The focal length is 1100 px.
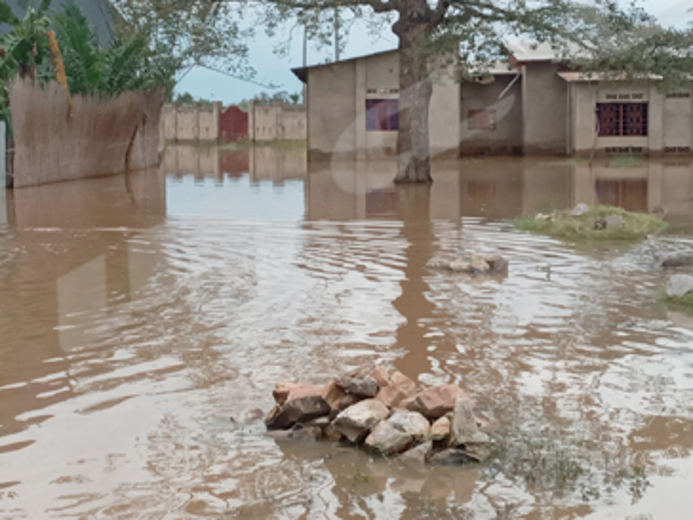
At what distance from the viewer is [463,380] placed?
21.5 feet

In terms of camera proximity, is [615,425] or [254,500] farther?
[615,425]

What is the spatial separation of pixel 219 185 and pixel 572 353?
17.5 metres

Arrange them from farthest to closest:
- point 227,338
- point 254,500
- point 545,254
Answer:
point 545,254, point 227,338, point 254,500

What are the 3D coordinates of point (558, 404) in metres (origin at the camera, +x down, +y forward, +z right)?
(0.77, 6.01, 1.13)

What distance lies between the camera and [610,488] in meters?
4.74

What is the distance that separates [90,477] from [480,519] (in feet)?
5.52

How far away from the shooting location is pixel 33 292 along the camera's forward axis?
9419 millimetres

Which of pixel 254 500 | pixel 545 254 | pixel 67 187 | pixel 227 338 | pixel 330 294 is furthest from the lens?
pixel 67 187

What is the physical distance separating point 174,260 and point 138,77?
16.0 meters

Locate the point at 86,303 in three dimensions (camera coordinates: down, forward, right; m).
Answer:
(0.36, 8.97, -2.14)

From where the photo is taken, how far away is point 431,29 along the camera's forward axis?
70.5 feet

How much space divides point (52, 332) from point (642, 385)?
401 centimetres

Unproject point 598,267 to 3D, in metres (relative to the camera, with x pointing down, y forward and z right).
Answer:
(0.07, 11.12, 2.48)

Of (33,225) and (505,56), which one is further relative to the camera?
(505,56)

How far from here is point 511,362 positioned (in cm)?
696

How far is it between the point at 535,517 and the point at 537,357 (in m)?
2.77

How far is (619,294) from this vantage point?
9.50 m

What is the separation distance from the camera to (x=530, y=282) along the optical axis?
33.2 ft

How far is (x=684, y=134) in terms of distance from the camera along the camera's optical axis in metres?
33.8

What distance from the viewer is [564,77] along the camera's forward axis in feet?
107

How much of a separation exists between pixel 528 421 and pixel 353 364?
1.51 metres
